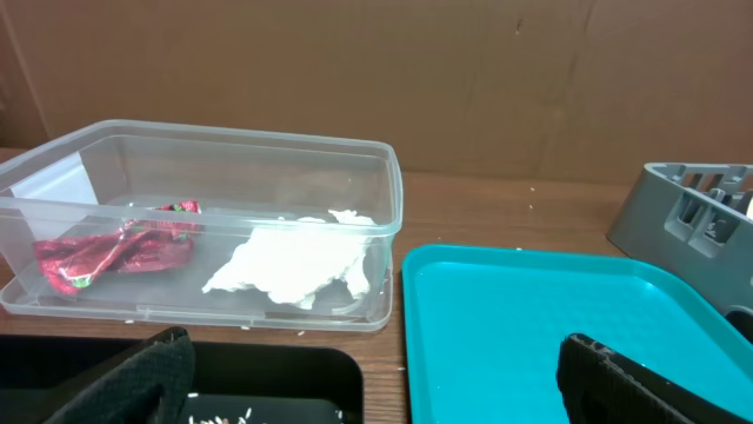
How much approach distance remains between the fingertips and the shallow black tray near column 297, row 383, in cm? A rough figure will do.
11 centimeters.
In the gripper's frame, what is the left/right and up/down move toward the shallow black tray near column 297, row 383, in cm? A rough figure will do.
5 centimeters to the left, 15 centimeters down.
